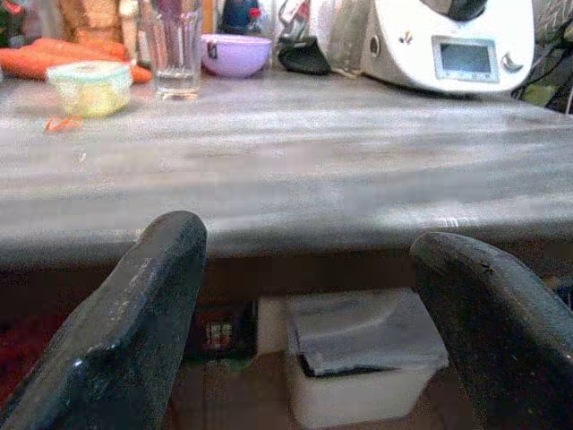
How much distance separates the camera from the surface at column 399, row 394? 81.3 centimeters
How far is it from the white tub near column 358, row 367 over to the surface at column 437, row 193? 54.1 centimeters
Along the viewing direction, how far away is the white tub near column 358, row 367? 71.5 centimeters
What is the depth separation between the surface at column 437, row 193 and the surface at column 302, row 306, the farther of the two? 50.9 centimeters
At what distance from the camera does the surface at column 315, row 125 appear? 41.6 centimeters
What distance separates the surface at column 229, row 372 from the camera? 93.4 centimeters
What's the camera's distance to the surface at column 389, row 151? 35.5 centimeters
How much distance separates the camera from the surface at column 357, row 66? 76.0 centimeters
